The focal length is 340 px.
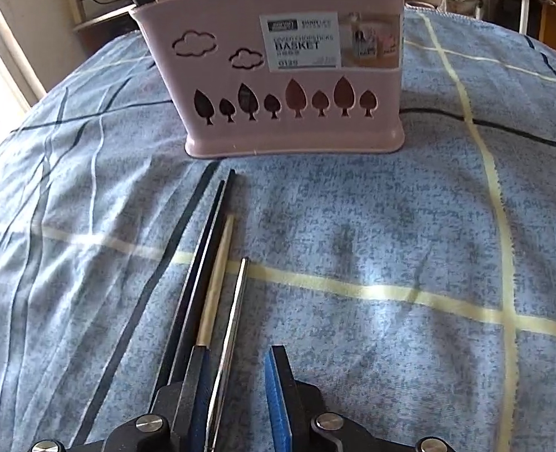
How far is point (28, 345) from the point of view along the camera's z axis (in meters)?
0.143

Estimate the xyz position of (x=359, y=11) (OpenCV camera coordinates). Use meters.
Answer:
(0.043, -0.107, 0.143)

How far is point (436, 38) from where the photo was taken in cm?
32.8

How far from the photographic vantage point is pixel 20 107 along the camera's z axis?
1143mm

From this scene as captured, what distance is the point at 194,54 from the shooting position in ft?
0.561

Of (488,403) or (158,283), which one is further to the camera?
(158,283)

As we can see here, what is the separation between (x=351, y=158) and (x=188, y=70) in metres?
0.106

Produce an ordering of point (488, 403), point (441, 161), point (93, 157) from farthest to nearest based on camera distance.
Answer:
1. point (93, 157)
2. point (441, 161)
3. point (488, 403)

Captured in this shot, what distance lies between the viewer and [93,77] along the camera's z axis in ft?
1.340

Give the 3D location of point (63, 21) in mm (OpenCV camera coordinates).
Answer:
(-869, -930, 1068)

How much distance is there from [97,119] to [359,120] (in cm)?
25.0

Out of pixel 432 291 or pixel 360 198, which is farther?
pixel 360 198

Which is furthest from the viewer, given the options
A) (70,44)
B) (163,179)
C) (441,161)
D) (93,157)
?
(70,44)

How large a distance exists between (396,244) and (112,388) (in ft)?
0.478

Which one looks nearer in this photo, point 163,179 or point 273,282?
point 273,282

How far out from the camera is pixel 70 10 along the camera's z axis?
3.535ft

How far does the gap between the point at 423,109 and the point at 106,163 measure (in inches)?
9.39

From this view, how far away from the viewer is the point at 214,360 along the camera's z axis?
0.130 m

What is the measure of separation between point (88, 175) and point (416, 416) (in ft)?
0.839

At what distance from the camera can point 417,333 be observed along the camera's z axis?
12.4 centimetres

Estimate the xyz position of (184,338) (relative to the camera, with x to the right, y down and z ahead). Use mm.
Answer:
(-39, 48, 137)

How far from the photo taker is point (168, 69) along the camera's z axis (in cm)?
18.0
